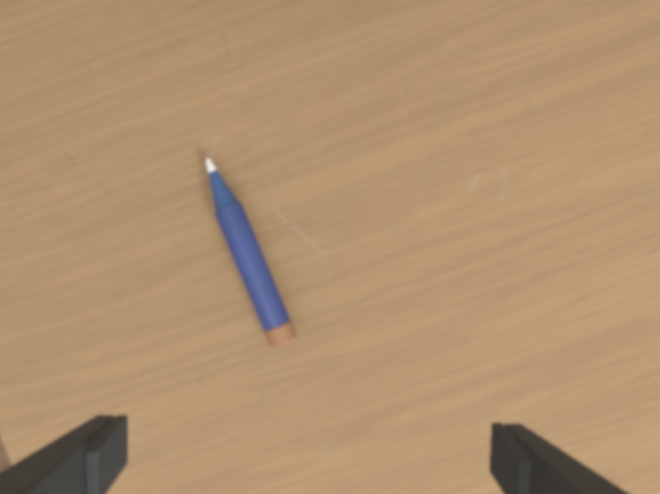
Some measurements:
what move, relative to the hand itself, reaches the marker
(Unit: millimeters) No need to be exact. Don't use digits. Left thirty-four millimetres, up fifteen millimetres, forward two hundred thirty millimetres
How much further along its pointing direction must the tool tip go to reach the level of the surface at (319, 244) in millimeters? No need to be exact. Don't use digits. Two hundred forty-six millimetres
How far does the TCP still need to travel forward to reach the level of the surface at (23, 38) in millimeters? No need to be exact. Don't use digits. Two hundred forty-nine millimetres
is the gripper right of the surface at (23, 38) Yes
